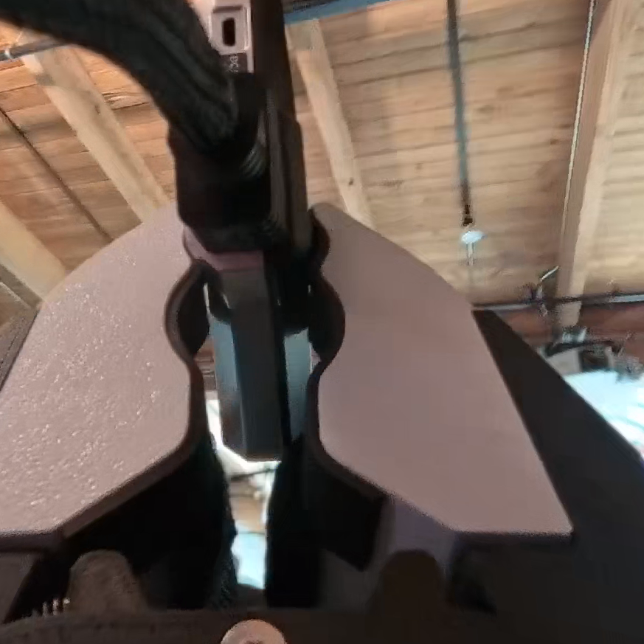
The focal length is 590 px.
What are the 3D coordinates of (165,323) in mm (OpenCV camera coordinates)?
(-24, 0, 89)

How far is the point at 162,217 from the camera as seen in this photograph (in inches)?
4.43

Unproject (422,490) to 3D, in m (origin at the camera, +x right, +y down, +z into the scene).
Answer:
(0.011, 0.018, 0.071)

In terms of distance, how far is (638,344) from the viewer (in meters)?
4.454

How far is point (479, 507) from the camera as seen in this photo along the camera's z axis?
7.0 centimetres

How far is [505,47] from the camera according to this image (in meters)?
2.737

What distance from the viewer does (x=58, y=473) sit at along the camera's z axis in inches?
2.70

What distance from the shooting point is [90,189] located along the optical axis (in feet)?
12.196

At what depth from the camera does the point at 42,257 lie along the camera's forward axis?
425.2 centimetres

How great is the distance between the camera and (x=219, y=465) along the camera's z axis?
0.103 m

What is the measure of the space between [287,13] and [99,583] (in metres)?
2.376

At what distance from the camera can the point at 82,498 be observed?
6.6 cm

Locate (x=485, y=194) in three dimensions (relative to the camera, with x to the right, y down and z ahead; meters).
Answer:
(0.957, -0.797, 3.637)
